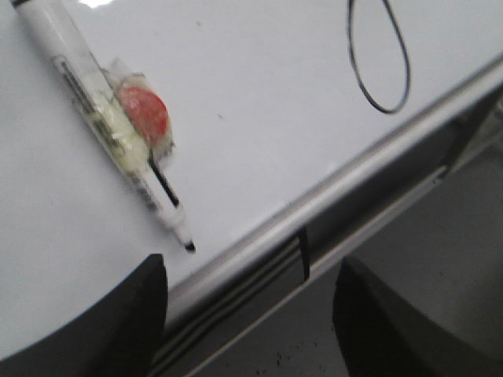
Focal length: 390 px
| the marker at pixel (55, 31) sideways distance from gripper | 7 centimetres left |
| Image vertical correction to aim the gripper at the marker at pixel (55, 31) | up |
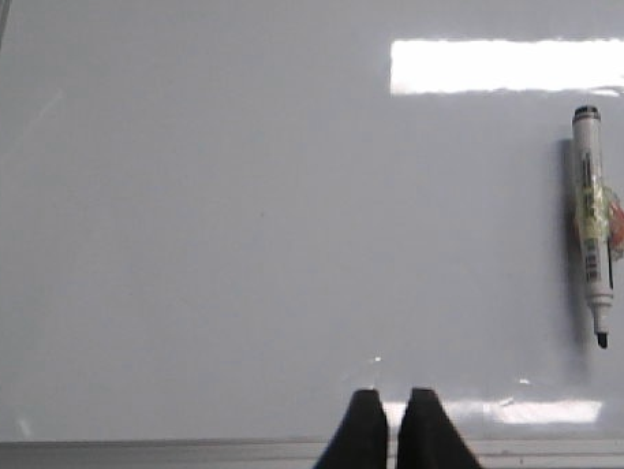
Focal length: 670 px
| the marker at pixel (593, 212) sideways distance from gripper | 11 centimetres right |
